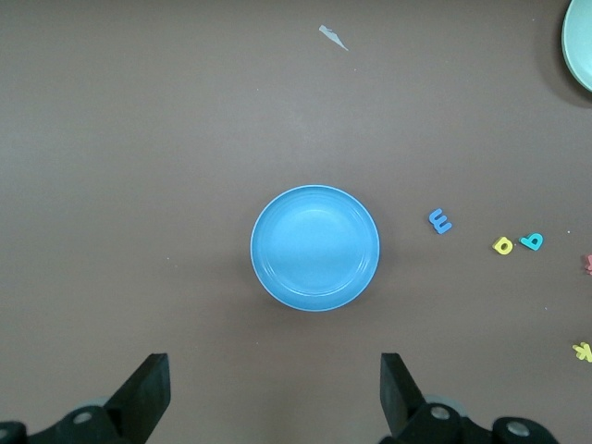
From this photo, how wide is the blue plate @ (315, 245)? Use centimeters.
19.5

How far away from the viewer does the blue plate @ (315, 245) sit? Use centimeters.
56.6

